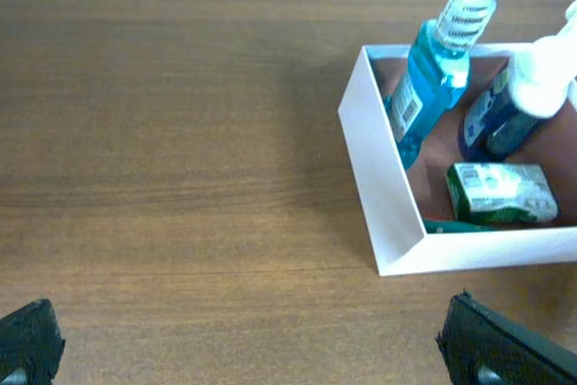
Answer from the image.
Estimate how far the green packet sits to the left or right of the gripper tips. [centimetres] A rough figure will do. Write numbers in words.
Right: twenty-three centimetres

How far in front of the end effector tip, along its axis, is the green packet? [centimetres] A rough figure will do. Write numbers in words.
Twenty-six centimetres

